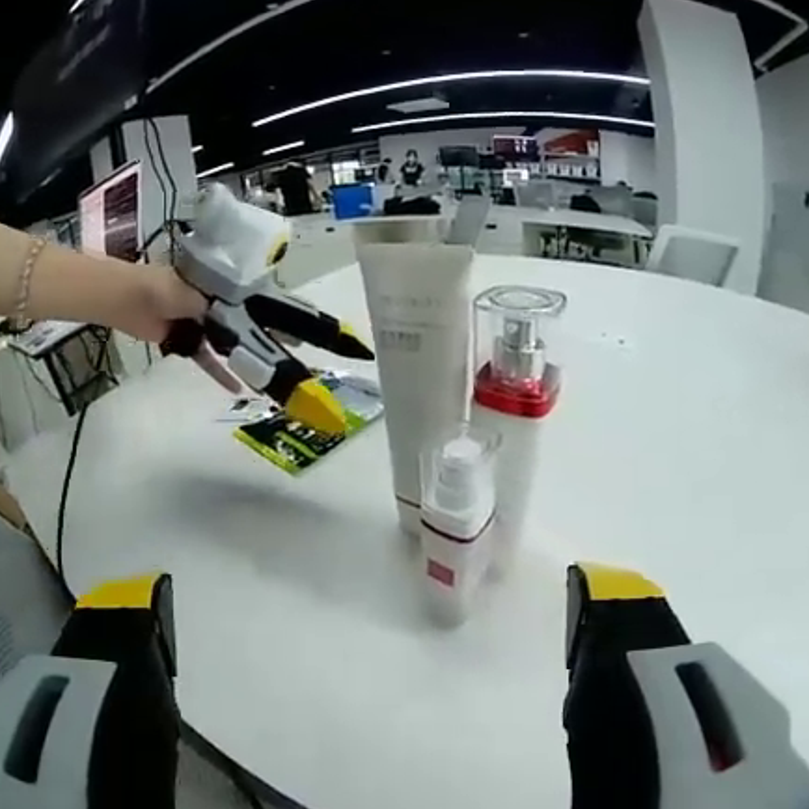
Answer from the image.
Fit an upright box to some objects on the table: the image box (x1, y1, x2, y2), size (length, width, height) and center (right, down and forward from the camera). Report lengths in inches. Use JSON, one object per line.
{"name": "red and white pump bottle", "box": [419, 425, 500, 626], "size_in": [1.2, 1.0, 4.8], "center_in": [1.0, 2.8, 7.1]}

